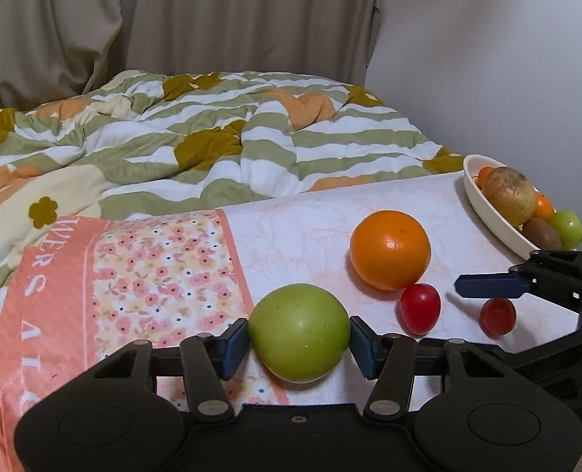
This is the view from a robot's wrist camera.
The camera depth at the green apple at [299, 331] is 4.8 inches.
The straight-line distance between the surface at [502, 239] and the rumpled quilt at [206, 143] is 22.5 inches.
The range offset of the rumpled quilt at [206, 143] beyond the pale floral cloth at [299, 236] is 14.4 inches.
The segment joining the green apple at [299, 331] and the pale floral cloth at [299, 236] has a length of 4.5 inches.
As far as I can tell, the surface at [135, 390] is 2.4 inches from the camera.
